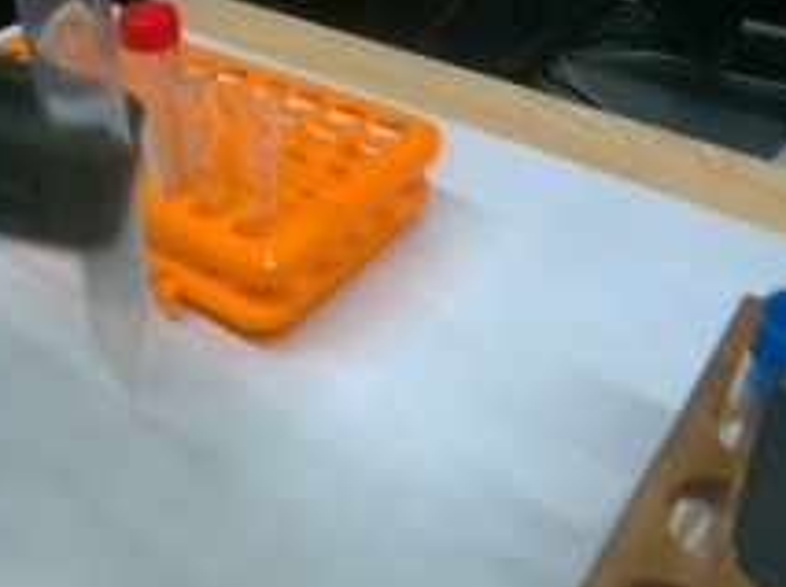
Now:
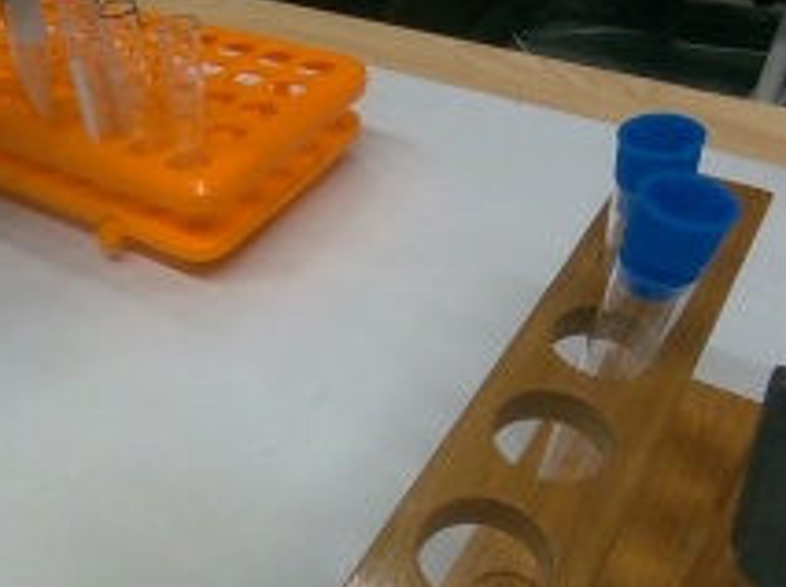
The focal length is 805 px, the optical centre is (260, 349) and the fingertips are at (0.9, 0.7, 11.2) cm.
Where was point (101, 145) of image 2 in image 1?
[163, 201]
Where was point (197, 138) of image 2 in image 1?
[266, 201]
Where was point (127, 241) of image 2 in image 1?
[183, 300]
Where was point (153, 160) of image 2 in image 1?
[219, 223]
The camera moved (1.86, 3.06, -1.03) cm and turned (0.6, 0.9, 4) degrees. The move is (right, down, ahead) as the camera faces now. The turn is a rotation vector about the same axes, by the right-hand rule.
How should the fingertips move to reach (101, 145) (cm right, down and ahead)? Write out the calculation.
Match in image 1: (163, 201)
Lens distortion: small
Without the rotation = (163, 201) rotated by (-0.6, -0.9, -4) degrees = (141, 217)
Disparity in y = 217 - 145 = 72 px
Pixels from centre = 217 - 349 = -132 px
Depth = (focal length * move down - pixels from centre * move ahead) / disparity = (805 * 3.06 - (-132) * (-1.03)) / 72 = (2463.3 - 135.96) / 72 = 2327.34 / 72 = 32.3 cm
Right of the camera = (x - centre x) * depth / focal length = (101 - 260) * 32.3 / 805 = -6.4 cm
Down from the camera = (y - centre y) * depth / focal length = (145 - 349) * 32.3 / 805 = -8.2 cm
Offset = (right, down, depth) - fingertips = (-6.4, -8.2, 32.3) - (0.9, 0.7, 11.2) = (-7.3, -8.9, 21.1) cm
Between the fingers? no
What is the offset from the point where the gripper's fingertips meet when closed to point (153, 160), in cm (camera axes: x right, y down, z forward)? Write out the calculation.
Match in image 1: (219, 223)
Lens distortion: small
Without the rotation = (219, 223) rotated by (-0.6, -0.9, -4) degrees = (198, 235)
Disparity in y = 235 - 160 = 75 px
Pixels from centre = 235 - 349 = -114 px
Depth = (focal length * move down - pixels from centre * move ahead) / disparity = (805 * 3.06 - (-114) * (-1.03)) / 75 = (2463.3 - 117.42) / 75 = 2345.88 / 75 = 31.3 cm
Right of the camera = (x - centre x) * depth / focal length = (153 - 260) * 31.3 / 805 = -4.2 cm
Down from the camera = (y - centre y) * depth / focal length = (160 - 349) * 31.3 / 805 = -7.3 cm
Offset = (right, down, depth) - fingertips = (-4.2, -7.3, 31.3) - (0.9, 0.7, 11.2) = (-5.1, -8.0, 20.1) cm
Between the fingers? no
